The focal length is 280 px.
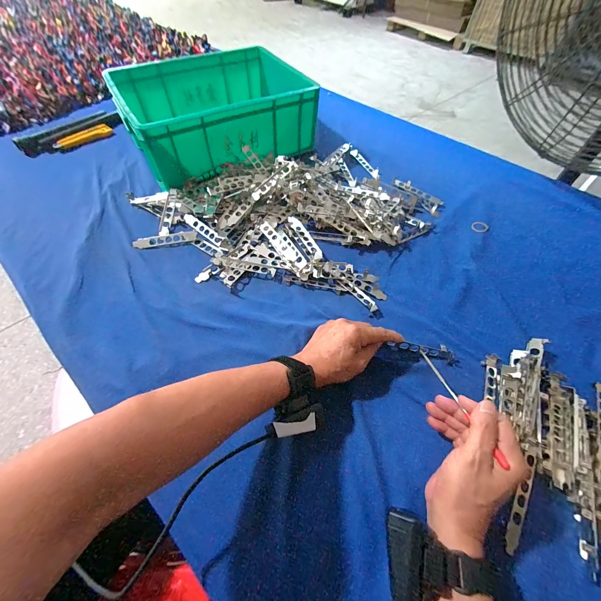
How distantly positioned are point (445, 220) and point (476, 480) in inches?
19.61

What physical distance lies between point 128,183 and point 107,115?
34.5 cm

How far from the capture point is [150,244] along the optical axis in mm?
542

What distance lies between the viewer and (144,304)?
467 mm

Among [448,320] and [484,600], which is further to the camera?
[448,320]

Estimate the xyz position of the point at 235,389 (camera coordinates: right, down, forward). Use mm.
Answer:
(-62, 85, 269)

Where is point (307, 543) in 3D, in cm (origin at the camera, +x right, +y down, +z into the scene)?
(0.8, 26.8, 31.1)

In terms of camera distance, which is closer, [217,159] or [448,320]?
[448,320]

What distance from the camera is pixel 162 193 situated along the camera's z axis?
0.628 meters

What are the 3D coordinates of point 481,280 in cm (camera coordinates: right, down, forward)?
(32.6, -3.6, 50.8)

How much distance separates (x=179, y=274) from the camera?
507 mm

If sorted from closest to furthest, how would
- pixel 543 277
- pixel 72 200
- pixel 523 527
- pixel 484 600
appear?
pixel 484 600
pixel 523 527
pixel 543 277
pixel 72 200

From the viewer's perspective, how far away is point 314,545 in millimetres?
309

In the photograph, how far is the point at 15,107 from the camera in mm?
790

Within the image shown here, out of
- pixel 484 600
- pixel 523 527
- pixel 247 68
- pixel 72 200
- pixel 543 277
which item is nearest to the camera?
pixel 484 600

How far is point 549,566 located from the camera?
11.48 inches

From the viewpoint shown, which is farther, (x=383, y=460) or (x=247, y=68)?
(x=247, y=68)

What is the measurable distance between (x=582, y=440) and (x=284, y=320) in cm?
41.1

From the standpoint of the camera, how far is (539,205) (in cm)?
62.8

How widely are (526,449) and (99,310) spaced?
632 millimetres

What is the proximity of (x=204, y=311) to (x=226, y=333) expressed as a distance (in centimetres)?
6.0

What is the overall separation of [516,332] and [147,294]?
0.603m

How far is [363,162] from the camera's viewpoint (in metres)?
0.702
